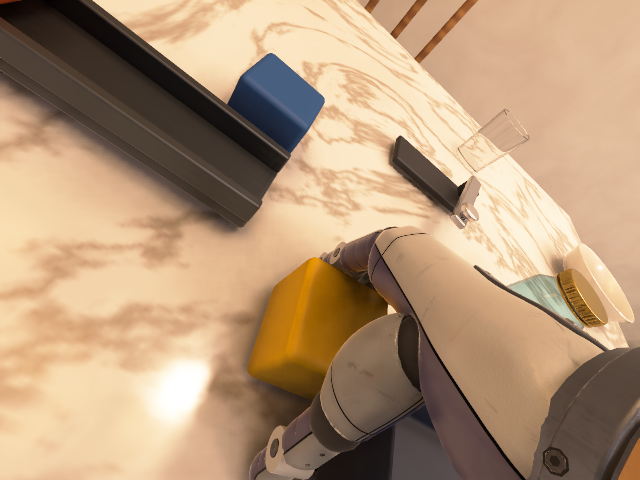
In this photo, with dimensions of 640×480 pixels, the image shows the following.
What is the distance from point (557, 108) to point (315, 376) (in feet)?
8.924

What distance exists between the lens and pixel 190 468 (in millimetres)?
138

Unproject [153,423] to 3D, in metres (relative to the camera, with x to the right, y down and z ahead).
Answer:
(-0.074, 0.081, 0.138)

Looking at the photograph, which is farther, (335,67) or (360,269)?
(335,67)

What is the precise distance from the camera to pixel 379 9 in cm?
198.5

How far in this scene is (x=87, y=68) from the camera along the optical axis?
0.603 ft

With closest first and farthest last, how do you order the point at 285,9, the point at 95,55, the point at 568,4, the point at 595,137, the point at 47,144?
the point at 47,144 → the point at 95,55 → the point at 285,9 → the point at 568,4 → the point at 595,137

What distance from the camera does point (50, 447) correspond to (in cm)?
11.8

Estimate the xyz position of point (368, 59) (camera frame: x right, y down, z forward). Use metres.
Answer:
(0.083, -0.309, 0.535)

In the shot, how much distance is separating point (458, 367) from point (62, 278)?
167 mm

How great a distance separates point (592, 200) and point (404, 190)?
2976mm

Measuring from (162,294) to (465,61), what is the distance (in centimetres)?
247.9

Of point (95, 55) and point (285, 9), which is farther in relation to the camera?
point (285, 9)

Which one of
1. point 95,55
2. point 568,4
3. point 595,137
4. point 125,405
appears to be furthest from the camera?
point 595,137

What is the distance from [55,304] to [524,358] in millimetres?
176

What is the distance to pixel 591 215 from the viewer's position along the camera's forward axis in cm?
259.1

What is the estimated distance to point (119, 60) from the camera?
7.88 inches

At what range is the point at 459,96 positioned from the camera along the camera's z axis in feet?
7.274

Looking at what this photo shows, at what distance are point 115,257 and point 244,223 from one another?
72mm

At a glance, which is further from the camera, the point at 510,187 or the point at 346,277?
the point at 510,187

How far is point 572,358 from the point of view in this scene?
66mm

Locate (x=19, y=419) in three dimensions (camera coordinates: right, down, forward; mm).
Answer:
(-112, 67, 116)

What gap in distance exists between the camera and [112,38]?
19.3cm
